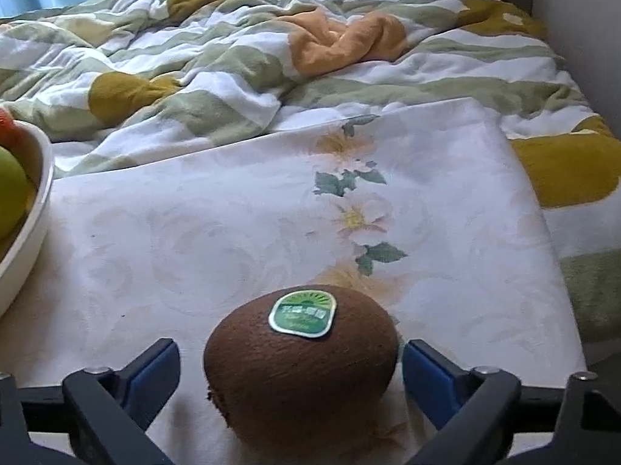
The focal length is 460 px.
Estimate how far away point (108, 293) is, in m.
0.191
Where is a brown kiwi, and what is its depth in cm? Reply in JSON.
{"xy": [301, 365], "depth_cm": 11.1}
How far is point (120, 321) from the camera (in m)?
0.181
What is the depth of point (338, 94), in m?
0.642
